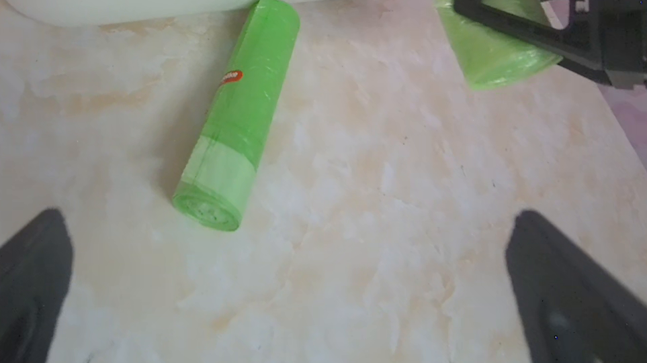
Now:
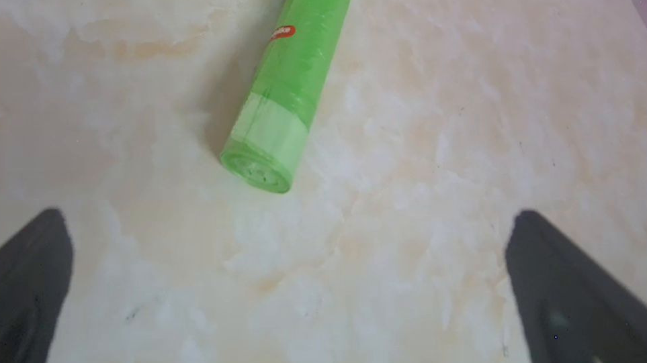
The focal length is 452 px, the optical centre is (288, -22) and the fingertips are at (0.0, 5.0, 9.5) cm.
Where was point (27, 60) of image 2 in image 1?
out of view
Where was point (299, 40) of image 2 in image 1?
[246, 84]
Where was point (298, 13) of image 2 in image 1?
[245, 58]
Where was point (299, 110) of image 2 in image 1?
[246, 150]
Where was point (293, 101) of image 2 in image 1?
[241, 142]
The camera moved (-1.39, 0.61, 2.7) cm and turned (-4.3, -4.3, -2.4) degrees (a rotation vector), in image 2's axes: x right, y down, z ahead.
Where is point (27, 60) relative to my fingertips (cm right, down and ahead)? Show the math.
Same point in image 1: out of view, so can't triangulate
Depth ≈ 23.0 cm
Right of the camera ≈ -13.3 cm
Down from the camera ≈ 3.9 cm
From the fingertips = (right, down, depth) - fingertips = (-13.3, 3.9, 23.0) - (0.0, 5.0, 9.5) = (-13.3, -1.1, 13.5) cm
Between the fingers? no
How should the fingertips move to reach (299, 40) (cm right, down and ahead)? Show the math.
Same point in image 1: (246, 84)
Lens distortion: small
Without the rotation = (246, 84) rotated by (4.3, 4.3, 2.4) degrees = (277, 47)
Disparity in x = 277 - 299 = -22 px
Pixels from centre = 277 - 288 = -11 px
Depth = (focal length * move right - pixels from centre * move ahead) / disparity = (452 * (-1.39) - (-11) * 2.7) / (-22) = (-628.28 - (-29.7)) / (-22) = -598.58 / (-22) = 27.2 cm
Right of the camera ≈ 0.6 cm
Down from the camera ≈ 3.5 cm
From the fingertips = (right, down, depth) - fingertips = (0.6, 3.5, 27.2) - (0.0, 5.0, 9.5) = (0.6, -1.5, 17.7) cm
Between the fingers? no
